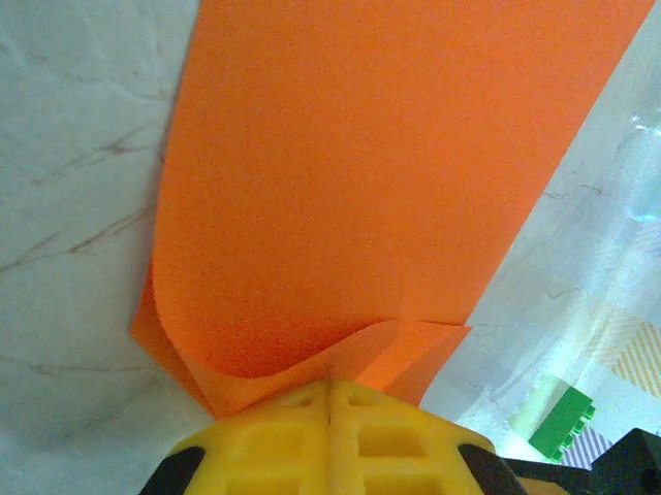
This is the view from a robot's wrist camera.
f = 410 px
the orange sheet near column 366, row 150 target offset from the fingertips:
0.006 m to the right / 0.057 m up / 0.000 m forward
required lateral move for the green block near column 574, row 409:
right
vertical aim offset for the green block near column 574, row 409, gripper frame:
0.202 m down
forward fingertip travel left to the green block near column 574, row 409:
0.179 m
